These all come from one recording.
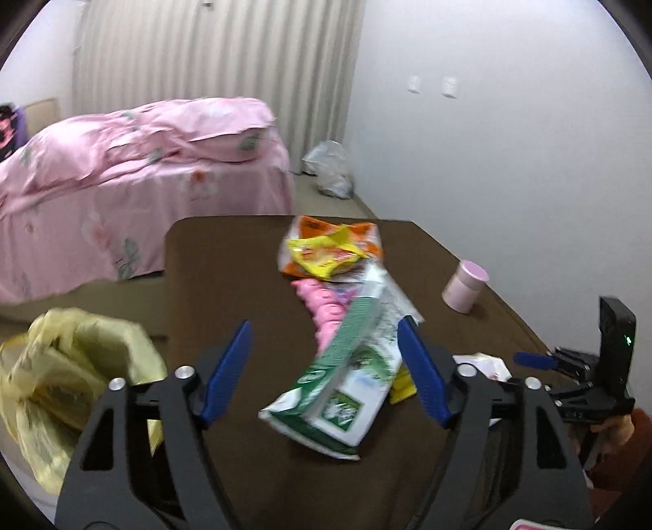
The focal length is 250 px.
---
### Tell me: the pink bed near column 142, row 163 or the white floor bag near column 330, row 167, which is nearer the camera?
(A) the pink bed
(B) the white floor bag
(A) the pink bed

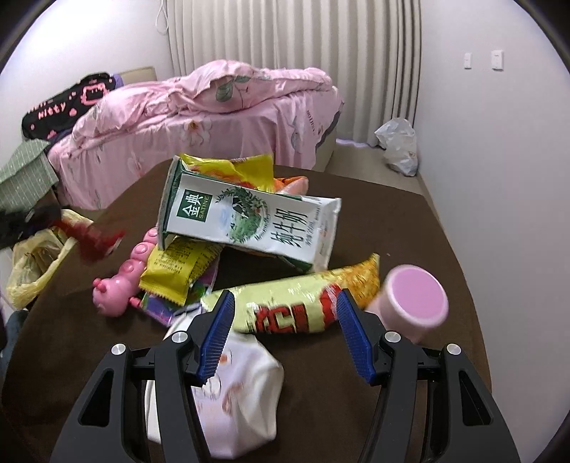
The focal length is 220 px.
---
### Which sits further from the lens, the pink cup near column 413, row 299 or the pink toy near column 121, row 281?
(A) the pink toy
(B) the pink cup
(A) the pink toy

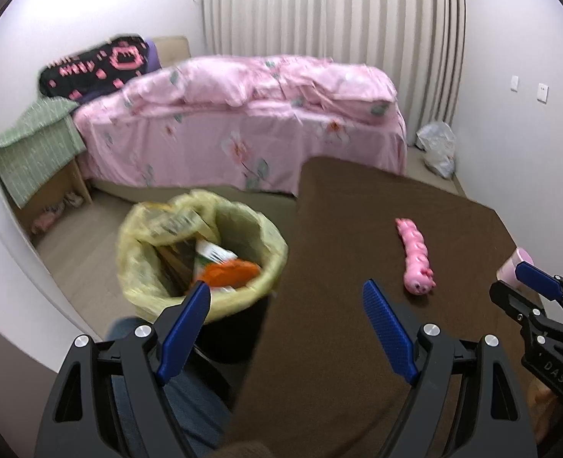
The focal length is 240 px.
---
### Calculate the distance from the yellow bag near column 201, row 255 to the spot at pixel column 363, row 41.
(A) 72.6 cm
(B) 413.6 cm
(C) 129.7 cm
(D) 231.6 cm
(D) 231.6 cm

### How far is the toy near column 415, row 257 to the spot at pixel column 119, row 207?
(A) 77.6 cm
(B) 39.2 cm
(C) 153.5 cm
(C) 153.5 cm

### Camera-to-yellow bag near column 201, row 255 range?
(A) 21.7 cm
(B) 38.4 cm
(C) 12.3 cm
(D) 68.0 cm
(B) 38.4 cm

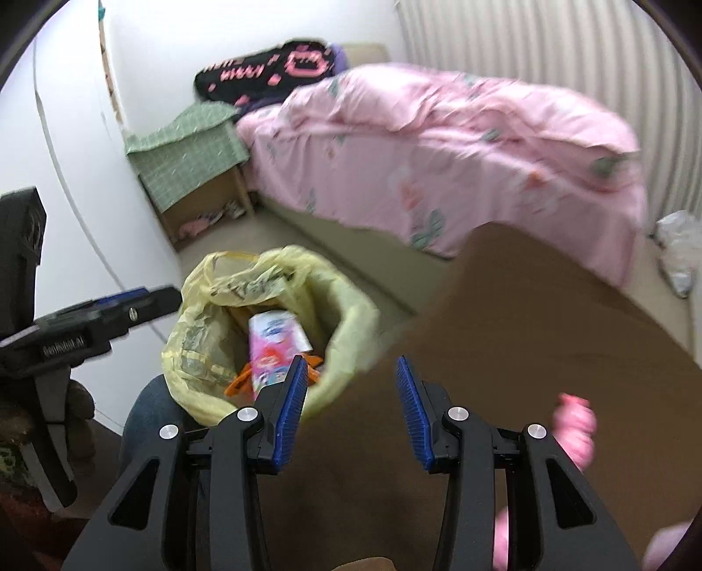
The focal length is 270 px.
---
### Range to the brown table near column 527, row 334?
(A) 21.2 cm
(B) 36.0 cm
(A) 21.2 cm

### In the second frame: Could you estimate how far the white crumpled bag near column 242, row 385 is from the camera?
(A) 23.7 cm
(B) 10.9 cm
(B) 10.9 cm

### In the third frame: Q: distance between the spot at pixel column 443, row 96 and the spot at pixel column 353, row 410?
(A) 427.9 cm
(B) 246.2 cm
(B) 246.2 cm

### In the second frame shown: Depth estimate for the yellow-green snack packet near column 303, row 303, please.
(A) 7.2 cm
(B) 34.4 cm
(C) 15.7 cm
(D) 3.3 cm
(C) 15.7 cm

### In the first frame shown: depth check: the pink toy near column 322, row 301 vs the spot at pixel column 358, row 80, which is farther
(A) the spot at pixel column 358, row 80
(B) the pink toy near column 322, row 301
(A) the spot at pixel column 358, row 80

